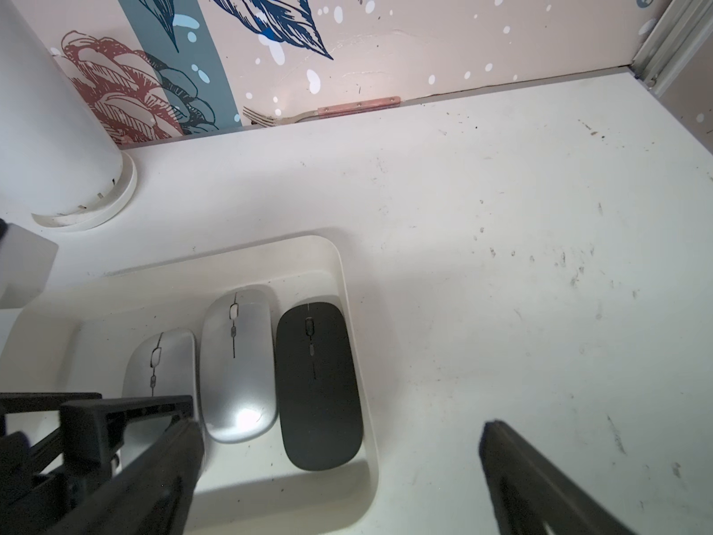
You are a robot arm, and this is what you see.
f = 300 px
Question: What side-to-side motion aligns the claw with the fork at [326, 112]?
Answer: Should be 0.7 inches left.

Question: How should the TCP move vertically in its camera image, up or down, to point straight at the fork at [326, 112]?
Answer: Looks like up.

Question: Tell me which way, left or right, the TCP should go for the silver mouse at [160, 360].
Answer: Left, judging by the image.

Question: Find: distance between gripper tips and the white storage box at [339, 278].
Answer: roughly 6.7 inches

